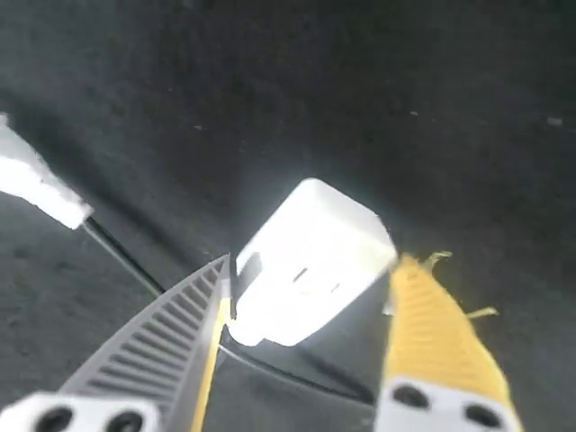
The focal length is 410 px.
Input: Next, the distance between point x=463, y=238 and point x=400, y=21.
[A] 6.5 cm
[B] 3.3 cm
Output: A
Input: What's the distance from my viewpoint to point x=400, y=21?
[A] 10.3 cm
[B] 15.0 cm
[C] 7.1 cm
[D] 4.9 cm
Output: A
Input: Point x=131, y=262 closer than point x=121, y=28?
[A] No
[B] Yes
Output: A
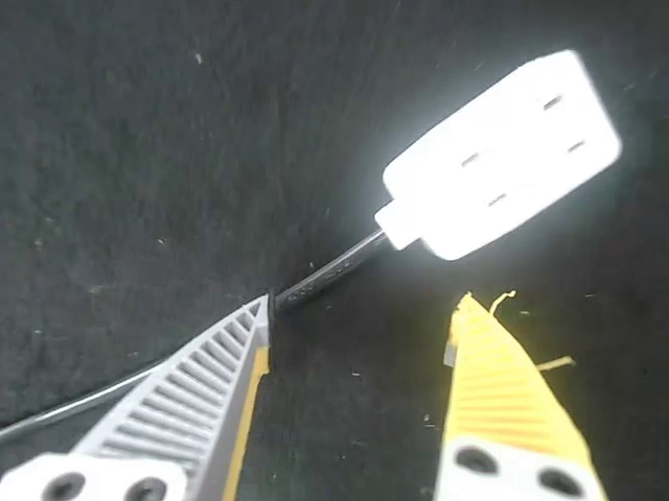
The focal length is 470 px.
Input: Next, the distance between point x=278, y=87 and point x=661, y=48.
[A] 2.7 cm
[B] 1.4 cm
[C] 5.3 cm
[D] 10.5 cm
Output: D
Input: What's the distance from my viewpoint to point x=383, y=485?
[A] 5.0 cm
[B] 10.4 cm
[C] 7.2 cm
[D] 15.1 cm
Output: D
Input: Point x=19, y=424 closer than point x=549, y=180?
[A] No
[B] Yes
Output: A
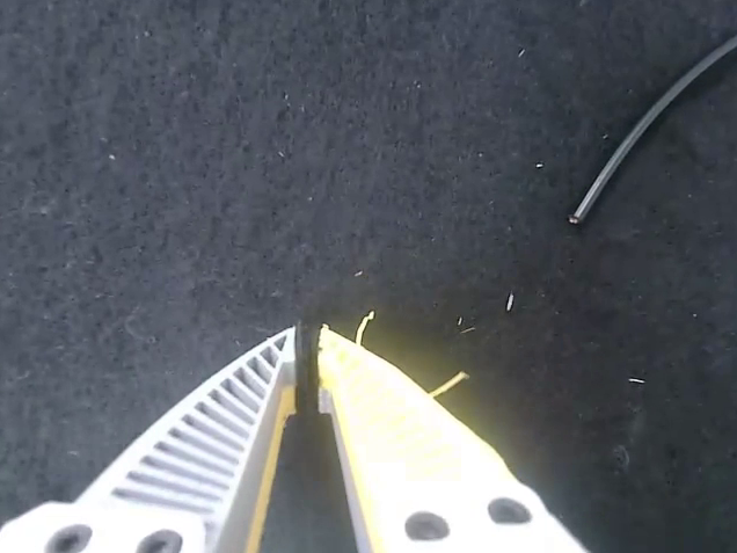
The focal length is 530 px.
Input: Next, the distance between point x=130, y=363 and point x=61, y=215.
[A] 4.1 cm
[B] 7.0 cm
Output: A
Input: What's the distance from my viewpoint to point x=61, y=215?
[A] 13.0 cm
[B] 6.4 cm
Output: A
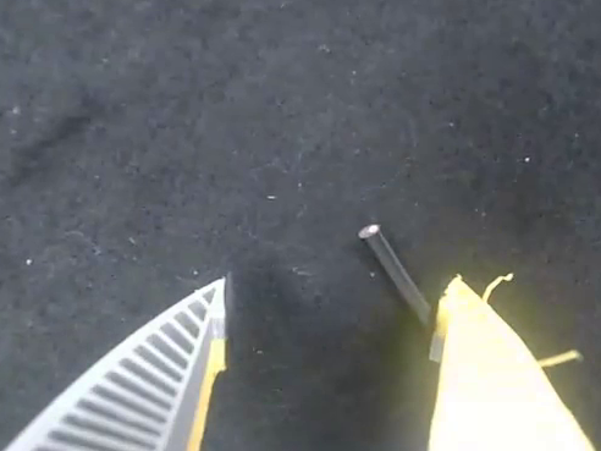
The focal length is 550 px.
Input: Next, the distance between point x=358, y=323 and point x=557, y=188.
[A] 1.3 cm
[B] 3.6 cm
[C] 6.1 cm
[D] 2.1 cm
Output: C
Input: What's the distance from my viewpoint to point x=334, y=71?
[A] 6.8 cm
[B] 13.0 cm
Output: B
